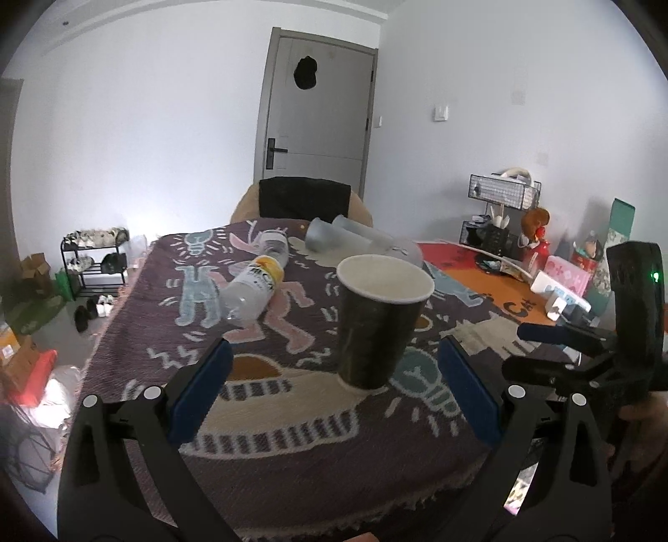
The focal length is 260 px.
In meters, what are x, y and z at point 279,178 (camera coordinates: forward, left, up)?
(0.857, 0.190, 0.316)

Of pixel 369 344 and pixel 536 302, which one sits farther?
pixel 536 302

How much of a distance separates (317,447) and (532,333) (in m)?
0.234

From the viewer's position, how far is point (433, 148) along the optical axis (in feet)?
4.120

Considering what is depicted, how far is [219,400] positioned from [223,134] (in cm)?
183.5

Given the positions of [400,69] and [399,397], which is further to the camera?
[400,69]

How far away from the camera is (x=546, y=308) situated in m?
0.455

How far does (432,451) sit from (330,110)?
2078 mm

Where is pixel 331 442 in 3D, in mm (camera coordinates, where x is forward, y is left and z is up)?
(194, 2, -159)

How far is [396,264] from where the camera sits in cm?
25.3

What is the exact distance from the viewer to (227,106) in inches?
57.41

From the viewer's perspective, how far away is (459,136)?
1071 mm

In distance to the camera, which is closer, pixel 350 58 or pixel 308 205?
pixel 308 205

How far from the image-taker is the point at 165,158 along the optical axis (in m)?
1.438

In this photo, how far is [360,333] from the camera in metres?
0.211

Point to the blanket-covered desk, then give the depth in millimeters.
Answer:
[292, 450], 182 millimeters

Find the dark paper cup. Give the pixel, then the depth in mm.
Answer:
(382,321), 198 mm

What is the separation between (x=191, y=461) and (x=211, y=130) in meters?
1.918

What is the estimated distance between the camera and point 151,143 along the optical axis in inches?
53.07
